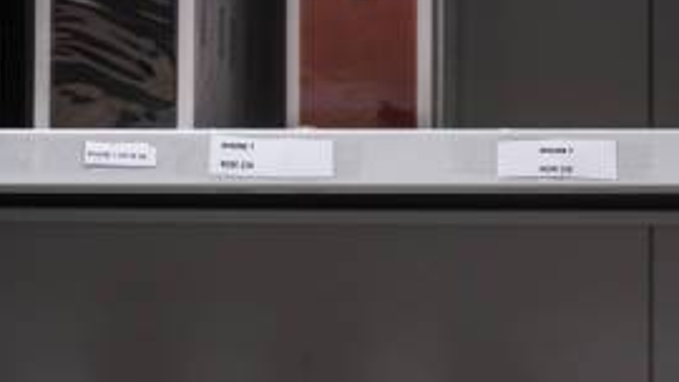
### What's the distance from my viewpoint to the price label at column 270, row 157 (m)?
About 1.012m.

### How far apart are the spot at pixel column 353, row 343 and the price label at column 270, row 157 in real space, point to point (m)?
About 0.304m.

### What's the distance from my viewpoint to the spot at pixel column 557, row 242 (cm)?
About 129.5cm.

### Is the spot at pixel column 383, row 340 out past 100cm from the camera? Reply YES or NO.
YES.

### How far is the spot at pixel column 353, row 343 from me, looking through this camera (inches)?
About 51.1in.

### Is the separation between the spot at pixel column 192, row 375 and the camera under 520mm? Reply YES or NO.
NO.

